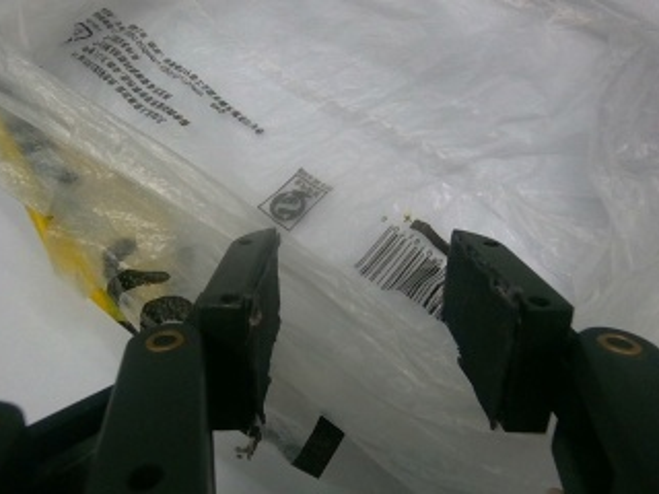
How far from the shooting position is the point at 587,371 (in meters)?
0.063

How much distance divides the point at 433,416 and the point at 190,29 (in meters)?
0.201

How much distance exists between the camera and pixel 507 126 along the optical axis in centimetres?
18.2

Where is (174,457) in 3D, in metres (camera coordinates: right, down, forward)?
(-0.017, 0.023, 0.048)

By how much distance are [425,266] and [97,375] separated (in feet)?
0.337

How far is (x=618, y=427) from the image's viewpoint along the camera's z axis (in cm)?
5.4

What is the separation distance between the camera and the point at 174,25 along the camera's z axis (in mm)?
210

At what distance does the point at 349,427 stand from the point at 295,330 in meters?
0.025

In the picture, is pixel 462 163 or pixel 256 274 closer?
pixel 256 274

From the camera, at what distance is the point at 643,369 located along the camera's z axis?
0.205 ft

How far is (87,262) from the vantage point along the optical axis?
13.6cm

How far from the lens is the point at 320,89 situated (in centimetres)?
19.5

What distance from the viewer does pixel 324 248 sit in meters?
0.150

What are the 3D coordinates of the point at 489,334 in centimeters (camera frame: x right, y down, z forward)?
(2.8, 1.6, 8.0)

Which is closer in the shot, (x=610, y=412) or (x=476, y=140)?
(x=610, y=412)

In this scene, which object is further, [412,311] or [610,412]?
[412,311]

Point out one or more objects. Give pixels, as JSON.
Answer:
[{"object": "film", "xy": [367, 186]}]

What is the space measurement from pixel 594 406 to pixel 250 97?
17.0 cm
